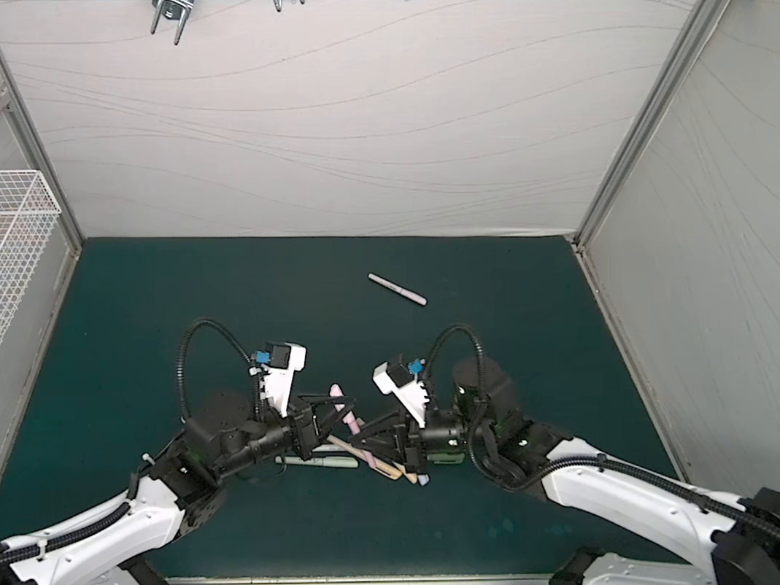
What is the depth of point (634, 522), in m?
0.524
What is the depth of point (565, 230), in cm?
127.0
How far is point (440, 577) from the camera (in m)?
0.801
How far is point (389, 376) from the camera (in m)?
0.698
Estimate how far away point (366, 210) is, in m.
1.215
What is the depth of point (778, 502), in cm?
45.4
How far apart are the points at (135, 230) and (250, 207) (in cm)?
28.2
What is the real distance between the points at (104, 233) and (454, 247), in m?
0.821
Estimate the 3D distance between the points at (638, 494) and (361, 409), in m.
0.332
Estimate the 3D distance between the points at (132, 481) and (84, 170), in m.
0.772
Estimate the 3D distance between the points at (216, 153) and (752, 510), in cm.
97.6
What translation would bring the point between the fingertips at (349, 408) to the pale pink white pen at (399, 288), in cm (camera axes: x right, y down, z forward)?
13.6, -16.6, 40.8
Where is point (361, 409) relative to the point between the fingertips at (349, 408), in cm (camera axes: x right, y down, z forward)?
1.6, 0.1, -0.6
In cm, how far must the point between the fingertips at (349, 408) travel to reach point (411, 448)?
10.3
